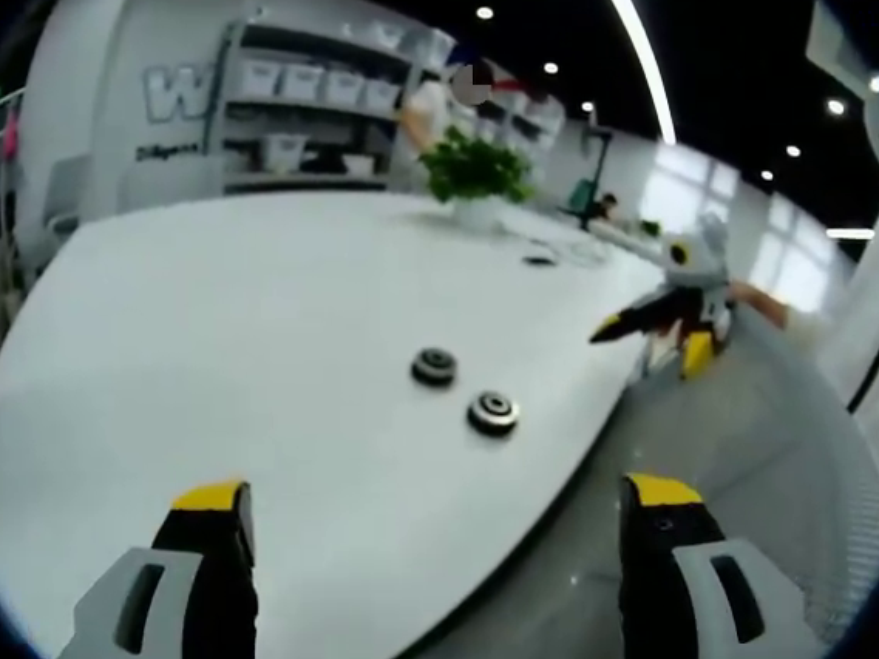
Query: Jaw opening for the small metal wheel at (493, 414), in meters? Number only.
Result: 0.042
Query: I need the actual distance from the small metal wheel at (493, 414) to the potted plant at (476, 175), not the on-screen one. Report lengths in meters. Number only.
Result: 0.770
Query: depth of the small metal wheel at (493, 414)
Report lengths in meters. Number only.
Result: 0.261
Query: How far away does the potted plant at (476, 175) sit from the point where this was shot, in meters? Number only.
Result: 0.838
